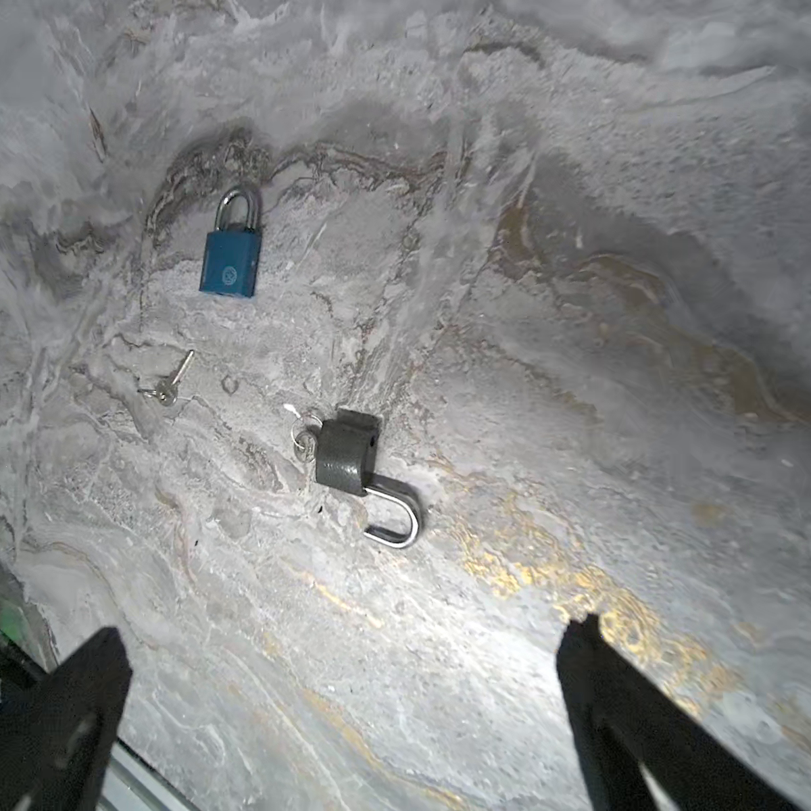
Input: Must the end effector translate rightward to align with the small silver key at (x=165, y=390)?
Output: no
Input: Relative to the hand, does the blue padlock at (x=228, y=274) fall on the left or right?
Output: left
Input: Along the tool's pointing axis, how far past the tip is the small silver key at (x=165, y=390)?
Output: 21.7cm
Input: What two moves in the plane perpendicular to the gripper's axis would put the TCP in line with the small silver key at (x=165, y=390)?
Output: left by 11.7cm / down by 4.9cm
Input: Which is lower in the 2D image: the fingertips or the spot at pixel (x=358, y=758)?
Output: the spot at pixel (x=358, y=758)
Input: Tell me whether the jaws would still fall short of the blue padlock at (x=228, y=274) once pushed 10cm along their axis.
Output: yes
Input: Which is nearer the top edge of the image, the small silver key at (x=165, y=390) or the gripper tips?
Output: the small silver key at (x=165, y=390)
